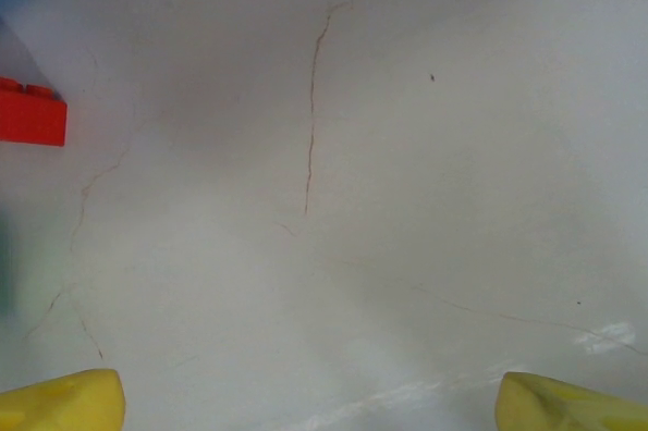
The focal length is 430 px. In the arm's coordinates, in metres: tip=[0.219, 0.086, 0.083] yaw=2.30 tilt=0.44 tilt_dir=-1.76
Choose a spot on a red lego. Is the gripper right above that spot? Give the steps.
Red lego: at (0, 109)
Spot straight below the gripper: (362, 307)
Error right in the image ≈ -0.132 m
Error up in the image ≈ 0.073 m
Image right, in the arm's axes = (cos(yaw), sin(yaw)) = (cos(2.30), sin(2.30)) = (-0.666, 0.746)
Image up, in the arm's axes = (-sin(yaw), cos(yaw)) = (-0.746, -0.666)
Move = error right × image right + error up × image up = -0.132 × (-0.666, 0.746) + 0.073 × (-0.746, -0.666) = (0.033, -0.147) m
Goal = tip + move = (0.219, 0.086) + (0.033, -0.147) = (0.252, -0.061) m
Distance to move = √(0.033² + (-0.147)²) = 0.151 m
Lined up (within 0.02 m)? 0.151 ≥ 0.02, so no
